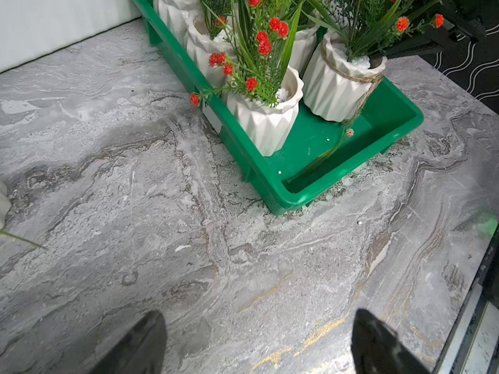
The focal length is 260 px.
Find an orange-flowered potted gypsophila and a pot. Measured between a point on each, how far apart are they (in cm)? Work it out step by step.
Orange-flowered potted gypsophila: at (264, 121), depth ≈ 27.1 cm
Pot: at (336, 92), depth ≈ 32.9 cm
Offset in the image plane ≈ 10.4 cm
Depth offset = 32.9 - 27.1 = 5.8 cm
Distance = √(offset in the image plane² + depth offset²) = √(10.4² + 5.8²) = 11.9 cm
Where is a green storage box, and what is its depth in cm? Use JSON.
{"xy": [390, 116], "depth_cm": 36.7}
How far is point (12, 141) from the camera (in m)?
0.272
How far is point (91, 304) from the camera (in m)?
0.219
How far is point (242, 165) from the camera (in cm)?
30.3
